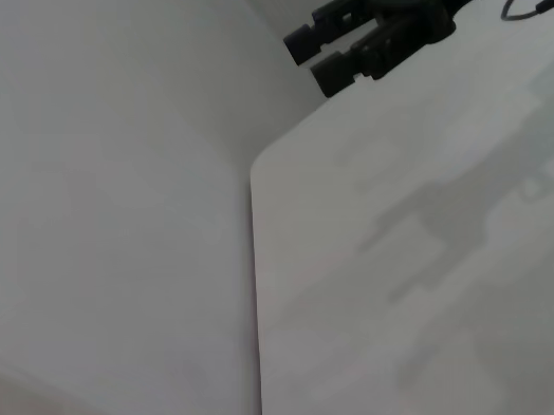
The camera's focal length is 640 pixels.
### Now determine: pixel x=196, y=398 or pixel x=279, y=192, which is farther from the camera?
pixel x=279, y=192

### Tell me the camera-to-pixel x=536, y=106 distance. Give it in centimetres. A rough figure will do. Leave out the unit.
45

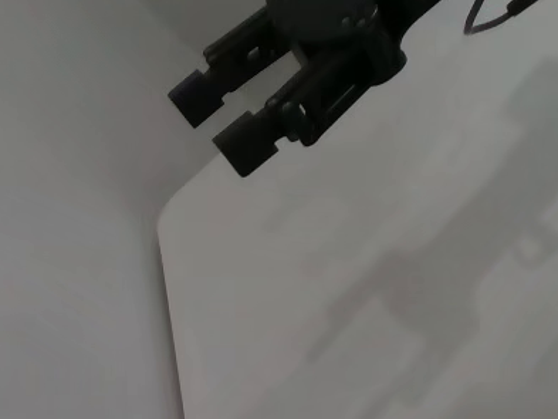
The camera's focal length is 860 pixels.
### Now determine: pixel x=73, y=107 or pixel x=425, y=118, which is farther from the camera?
pixel x=73, y=107

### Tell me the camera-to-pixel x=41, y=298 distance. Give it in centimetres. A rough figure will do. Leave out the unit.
54

